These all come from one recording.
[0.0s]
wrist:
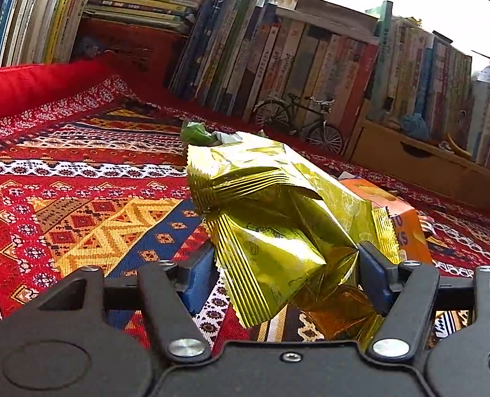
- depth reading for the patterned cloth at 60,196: 27.5 cm
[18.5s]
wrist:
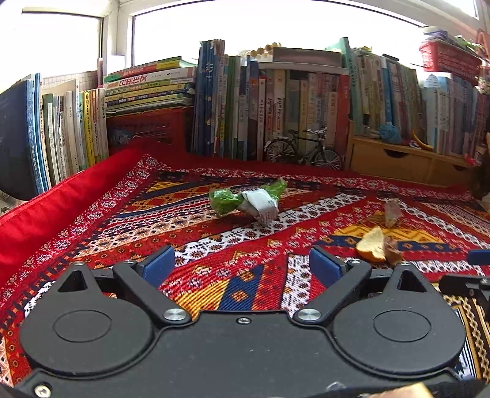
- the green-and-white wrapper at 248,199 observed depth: 29.6 cm
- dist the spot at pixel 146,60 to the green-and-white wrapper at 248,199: 69.6 cm
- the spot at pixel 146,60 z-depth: 65.8 cm
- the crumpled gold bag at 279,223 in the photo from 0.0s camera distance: 12.5 cm
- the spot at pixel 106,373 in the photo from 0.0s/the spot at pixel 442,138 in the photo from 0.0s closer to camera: the spot at pixel 106,373 in the photo from 0.0s
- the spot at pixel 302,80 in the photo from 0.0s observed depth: 62.0 cm
